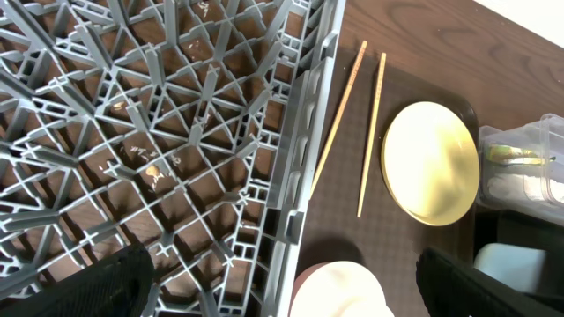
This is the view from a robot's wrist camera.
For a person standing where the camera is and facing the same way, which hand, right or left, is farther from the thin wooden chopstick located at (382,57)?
left
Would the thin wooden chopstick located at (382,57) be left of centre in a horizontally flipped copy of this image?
yes
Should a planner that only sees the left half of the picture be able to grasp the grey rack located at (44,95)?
yes
